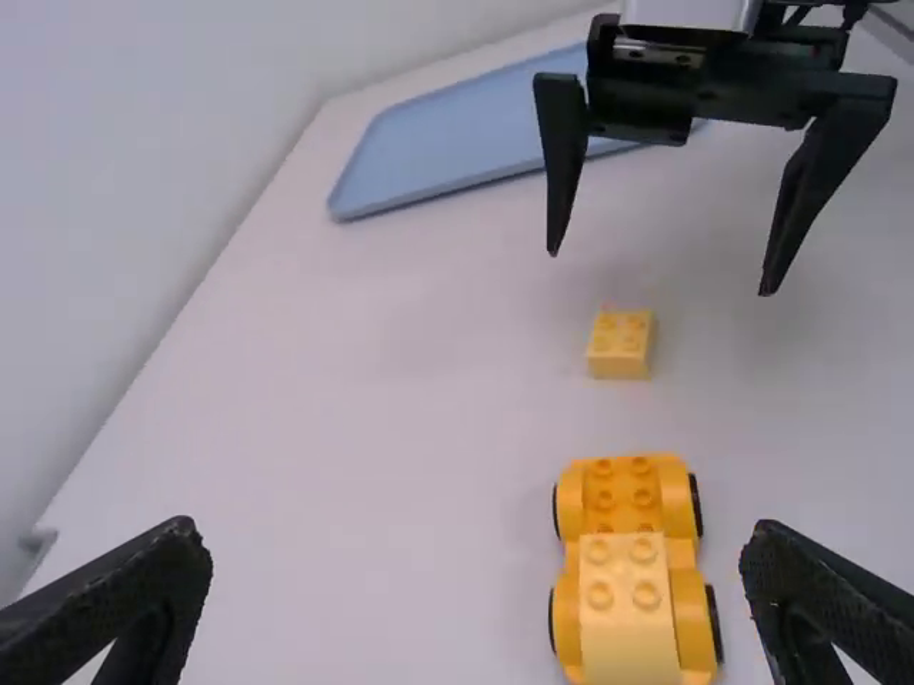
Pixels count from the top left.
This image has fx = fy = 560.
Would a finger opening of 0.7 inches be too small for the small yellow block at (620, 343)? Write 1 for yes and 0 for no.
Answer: 1
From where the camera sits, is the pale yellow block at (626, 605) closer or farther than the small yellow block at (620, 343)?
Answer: closer
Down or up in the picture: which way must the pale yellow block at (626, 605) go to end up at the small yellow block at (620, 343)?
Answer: up
